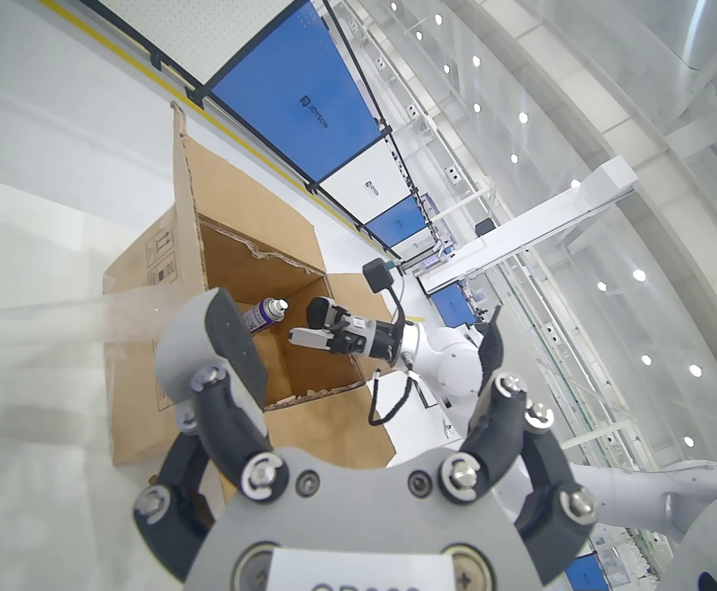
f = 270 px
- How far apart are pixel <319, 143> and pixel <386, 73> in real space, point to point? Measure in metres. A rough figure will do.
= 4.7
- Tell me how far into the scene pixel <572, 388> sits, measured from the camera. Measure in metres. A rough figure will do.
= 6.1
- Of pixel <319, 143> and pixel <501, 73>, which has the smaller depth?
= pixel <319, 143>
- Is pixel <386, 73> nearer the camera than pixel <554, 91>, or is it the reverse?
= pixel <554, 91>
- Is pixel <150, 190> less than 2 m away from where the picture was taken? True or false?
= True.
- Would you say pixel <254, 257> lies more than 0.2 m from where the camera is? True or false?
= True.
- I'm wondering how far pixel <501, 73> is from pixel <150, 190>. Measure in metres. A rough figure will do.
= 6.8
